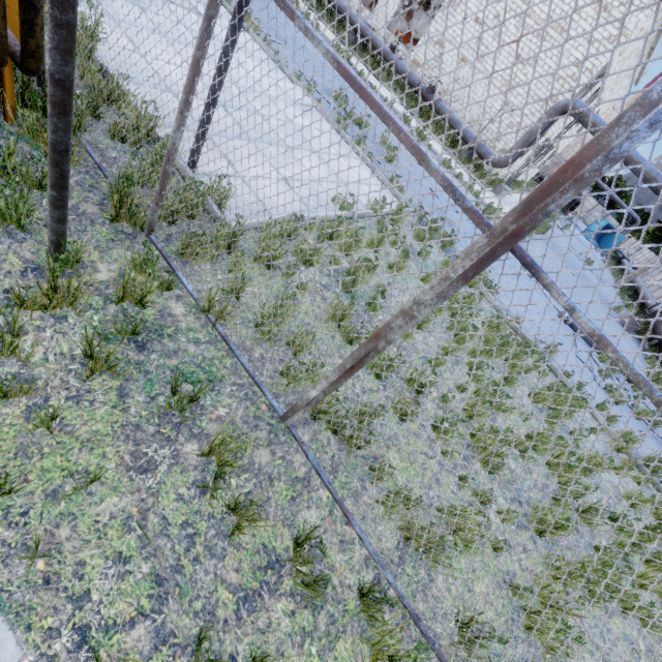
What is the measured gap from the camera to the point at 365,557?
288cm

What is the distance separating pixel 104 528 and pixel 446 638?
2688mm

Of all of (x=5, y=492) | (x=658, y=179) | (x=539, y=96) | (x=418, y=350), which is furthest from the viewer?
(x=539, y=96)

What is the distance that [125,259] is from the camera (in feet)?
10.3

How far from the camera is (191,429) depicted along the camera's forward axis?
2.68 meters

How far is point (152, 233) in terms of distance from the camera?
349cm

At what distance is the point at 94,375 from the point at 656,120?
3452mm

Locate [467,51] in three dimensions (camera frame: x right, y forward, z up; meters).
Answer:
(9.02, 21.95, 18.56)

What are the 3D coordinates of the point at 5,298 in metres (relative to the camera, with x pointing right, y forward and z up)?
(-2.33, 2.37, 0.23)

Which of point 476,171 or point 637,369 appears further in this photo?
point 476,171

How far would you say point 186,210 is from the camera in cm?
398

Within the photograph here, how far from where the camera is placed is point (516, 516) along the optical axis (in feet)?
13.0

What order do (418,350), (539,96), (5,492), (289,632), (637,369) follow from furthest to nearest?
(539,96) > (418,350) > (289,632) > (5,492) > (637,369)

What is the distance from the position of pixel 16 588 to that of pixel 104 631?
0.52 meters

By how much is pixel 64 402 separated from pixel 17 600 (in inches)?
43.3

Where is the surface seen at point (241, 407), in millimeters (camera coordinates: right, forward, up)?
(-820, 3033, -697)

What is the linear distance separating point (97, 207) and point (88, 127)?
1.23 metres

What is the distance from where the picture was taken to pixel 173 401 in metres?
2.72

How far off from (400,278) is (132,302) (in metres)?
4.64

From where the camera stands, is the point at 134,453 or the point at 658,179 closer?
the point at 134,453

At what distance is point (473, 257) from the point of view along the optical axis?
1590 millimetres

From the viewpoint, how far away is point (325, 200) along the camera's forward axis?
646cm

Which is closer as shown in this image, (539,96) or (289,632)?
(289,632)
